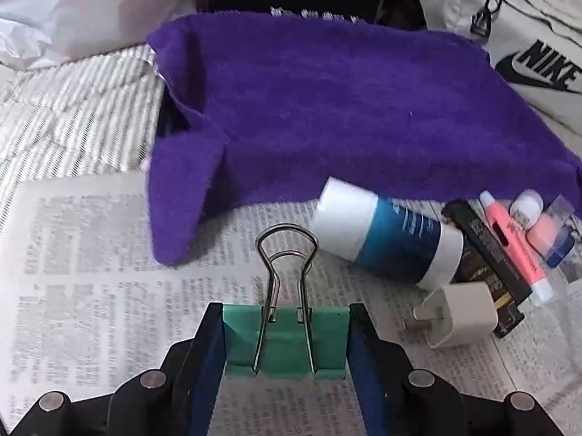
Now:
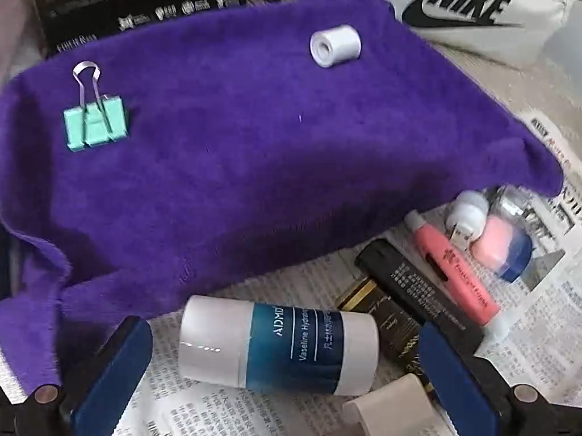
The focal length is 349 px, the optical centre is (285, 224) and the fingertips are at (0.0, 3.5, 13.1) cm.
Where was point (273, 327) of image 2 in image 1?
[392, 210]
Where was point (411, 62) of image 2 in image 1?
[499, 99]
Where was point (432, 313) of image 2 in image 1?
[496, 258]
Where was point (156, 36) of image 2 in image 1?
[307, 24]
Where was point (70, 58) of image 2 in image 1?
[231, 18]
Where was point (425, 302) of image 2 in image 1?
[491, 249]
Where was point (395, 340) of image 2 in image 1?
[466, 268]
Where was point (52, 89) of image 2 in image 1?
[213, 35]
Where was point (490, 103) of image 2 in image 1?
[555, 138]
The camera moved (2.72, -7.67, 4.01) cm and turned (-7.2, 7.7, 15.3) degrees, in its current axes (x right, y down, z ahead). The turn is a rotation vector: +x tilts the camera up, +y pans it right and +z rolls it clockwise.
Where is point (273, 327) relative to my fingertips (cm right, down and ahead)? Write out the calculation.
Match in image 1: (392, 210)
Lens distortion: small
With the camera's turn undone = (392, 210) rotated by (7.2, -7.7, -15.3) degrees = (331, 146)
Disparity in y = 146 - 327 = -181 px
Pixels from centre = 146 - 224 = -78 px
Depth = (focal length * move down - pixels from centre * move ahead) / disparity = (349 * (-7.67) - (-78) * 4.01) / (-181) = (-2676.83 - (-312.78)) / (-181) = -2364.05 / (-181) = 13.1 cm
Right of the camera = (x - centre x) * depth / focal length = (273 - 285) * 13.1 / 349 = -0.5 cm
Down from the camera = (y - centre y) * depth / focal length = (327 - 224) * 13.1 / 349 = 3.9 cm
Offset = (right, down, depth) - fingertips = (-0.5, 3.9, 13.1) - (0.0, 3.5, 13.1) = (-0.5, 0.4, 0.0) cm
Between the fingers? yes
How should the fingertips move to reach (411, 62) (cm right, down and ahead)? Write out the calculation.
Match in image 1: (499, 99)
Lens distortion: too large to triangulate
Depth: about 26.5 cm
Right of the camera: about 10.9 cm
Down from the camera: about -14.0 cm
Offset = (right, down, depth) - fingertips = (10.9, -14.0, 26.5) - (0.0, 3.5, 13.1) = (10.9, -17.5, 13.4) cm
Between the fingers? no
